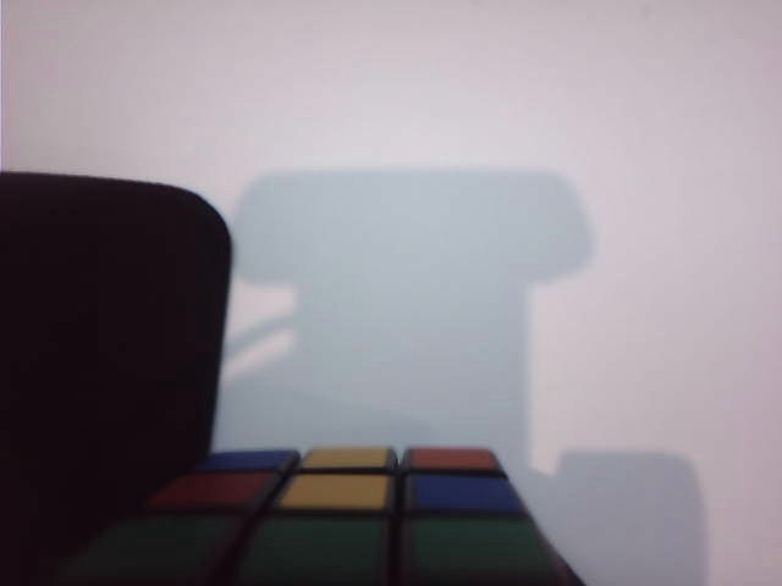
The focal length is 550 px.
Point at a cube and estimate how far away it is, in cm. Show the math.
Pixel: (308, 493)
Edge pixels: (281, 494), (392, 494)
Size in pixels = 392 − 281 = 111 px
Real size ≈ 1.7 cm
Distance = focal length × real size ÷ size in pixels = 550 × 1.7 ÷ 111 = 8.4 cm
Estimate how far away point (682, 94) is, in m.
0.136
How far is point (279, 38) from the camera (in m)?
0.138
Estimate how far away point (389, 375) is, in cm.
12.9
